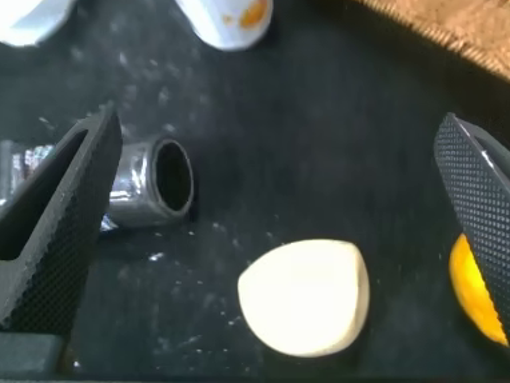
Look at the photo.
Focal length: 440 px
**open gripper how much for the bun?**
Roughly 61 millimetres.

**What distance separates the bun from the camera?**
197 millimetres from the camera.

